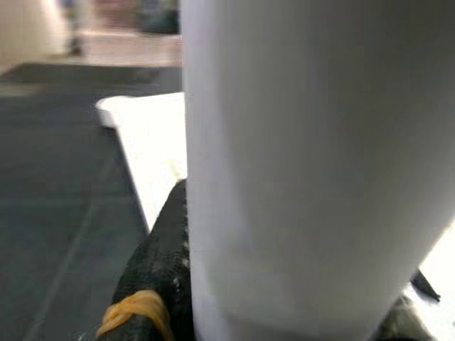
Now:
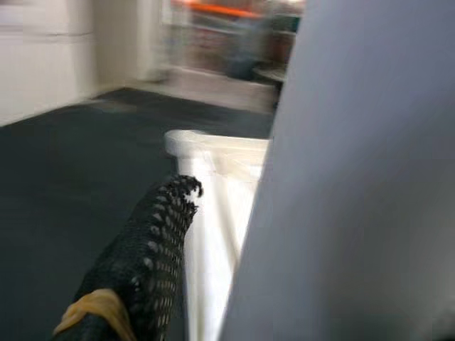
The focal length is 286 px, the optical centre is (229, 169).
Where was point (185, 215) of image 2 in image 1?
on the gripper
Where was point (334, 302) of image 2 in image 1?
out of view
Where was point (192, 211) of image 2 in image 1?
on the gripper
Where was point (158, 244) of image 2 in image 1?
on the gripper
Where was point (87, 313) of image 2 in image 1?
on the gripper
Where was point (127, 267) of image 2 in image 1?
on the gripper
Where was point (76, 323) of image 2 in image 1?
on the gripper
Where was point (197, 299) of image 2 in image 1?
hidden
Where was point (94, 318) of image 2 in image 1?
on the gripper
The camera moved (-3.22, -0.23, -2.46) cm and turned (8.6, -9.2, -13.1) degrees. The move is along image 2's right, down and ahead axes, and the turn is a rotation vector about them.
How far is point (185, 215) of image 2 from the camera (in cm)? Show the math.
Same point in image 1: it moves with the camera, so can't triangulate
Depth ≈ 8.6 cm
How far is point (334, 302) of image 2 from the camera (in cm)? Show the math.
Same point in image 1: out of view, so can't triangulate
Depth ≈ 5.1 cm
